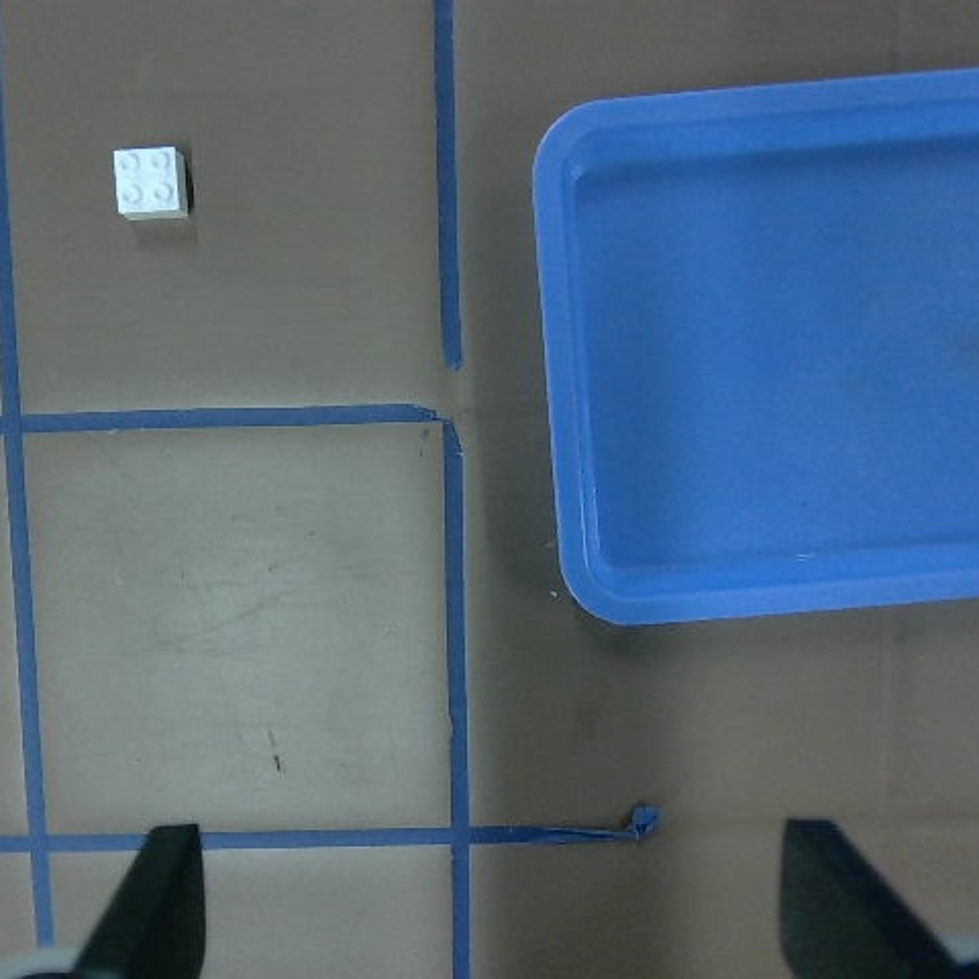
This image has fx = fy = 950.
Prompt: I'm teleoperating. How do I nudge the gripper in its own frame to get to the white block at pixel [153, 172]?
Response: 15.5cm to the left, 18.6cm up and 35.3cm forward

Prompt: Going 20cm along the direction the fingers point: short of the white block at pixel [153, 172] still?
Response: yes

